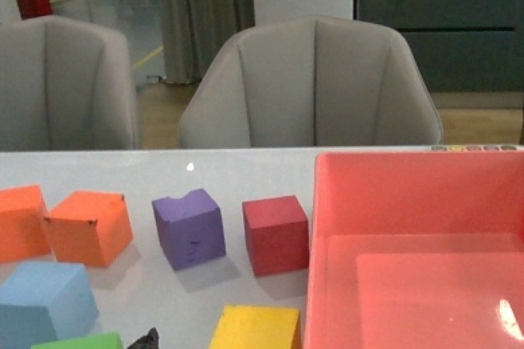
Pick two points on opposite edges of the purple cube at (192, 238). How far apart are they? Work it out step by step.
Physical size ≈ 7.3 cm
Edges: (183, 198), (199, 263)
Apparent size = √((199 - 183)² + (263 - 198)²) = 67 px
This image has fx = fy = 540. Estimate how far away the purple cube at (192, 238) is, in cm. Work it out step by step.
Distance from the camera = focal length · physical size / apparent size = 540 · 7.3 / 67 = 58.8 cm
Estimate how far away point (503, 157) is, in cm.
58.5
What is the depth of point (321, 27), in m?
1.029
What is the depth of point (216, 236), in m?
0.588
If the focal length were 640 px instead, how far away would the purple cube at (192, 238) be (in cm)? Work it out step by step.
Distance from the camera = focal length · physical size / apparent size = 640 · 7.3 / 67 = 69.7 cm
